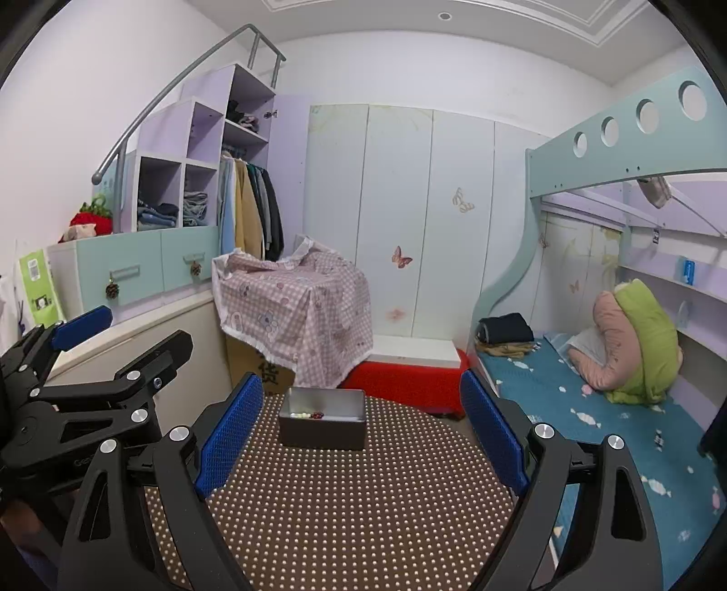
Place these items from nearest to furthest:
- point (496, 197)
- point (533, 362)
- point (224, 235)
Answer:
1. point (224, 235)
2. point (533, 362)
3. point (496, 197)

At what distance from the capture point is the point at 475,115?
1373mm

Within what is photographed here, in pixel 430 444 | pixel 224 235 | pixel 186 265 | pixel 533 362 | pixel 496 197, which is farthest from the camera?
pixel 496 197

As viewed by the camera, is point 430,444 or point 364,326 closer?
point 430,444

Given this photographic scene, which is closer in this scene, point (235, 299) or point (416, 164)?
point (235, 299)

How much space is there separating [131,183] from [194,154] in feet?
1.822

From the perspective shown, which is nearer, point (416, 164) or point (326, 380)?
point (326, 380)

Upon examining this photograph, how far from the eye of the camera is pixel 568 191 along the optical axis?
980 mm

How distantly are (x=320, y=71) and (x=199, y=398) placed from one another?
207.1cm

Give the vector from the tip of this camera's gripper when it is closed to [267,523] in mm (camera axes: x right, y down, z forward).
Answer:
(-120, 254, 143)

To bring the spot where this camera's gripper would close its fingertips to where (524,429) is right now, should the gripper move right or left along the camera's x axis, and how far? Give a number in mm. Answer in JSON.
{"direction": "right", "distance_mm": 56}

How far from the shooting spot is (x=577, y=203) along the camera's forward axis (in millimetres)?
1336

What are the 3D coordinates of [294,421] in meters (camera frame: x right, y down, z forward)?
(-0.102, 0.189, 0.414)

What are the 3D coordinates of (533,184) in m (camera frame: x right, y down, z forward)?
(1.051, -0.711, 1.338)

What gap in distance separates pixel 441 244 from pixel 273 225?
3.303 feet

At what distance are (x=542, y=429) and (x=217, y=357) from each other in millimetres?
1280

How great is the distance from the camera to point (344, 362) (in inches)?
54.37

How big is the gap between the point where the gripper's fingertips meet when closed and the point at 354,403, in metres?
0.412

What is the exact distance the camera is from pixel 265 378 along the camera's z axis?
118.1cm

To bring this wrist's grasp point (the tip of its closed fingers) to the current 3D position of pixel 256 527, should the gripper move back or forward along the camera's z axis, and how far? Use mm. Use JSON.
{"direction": "forward", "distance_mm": 133}

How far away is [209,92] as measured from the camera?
0.973 meters

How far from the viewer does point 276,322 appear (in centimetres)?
104.6

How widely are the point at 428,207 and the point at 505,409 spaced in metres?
1.658

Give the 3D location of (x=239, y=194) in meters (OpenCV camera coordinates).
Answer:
(-0.580, -0.530, 1.216)

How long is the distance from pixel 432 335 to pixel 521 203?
1041 mm

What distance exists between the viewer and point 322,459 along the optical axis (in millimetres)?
409

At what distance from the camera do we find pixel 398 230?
165.0cm
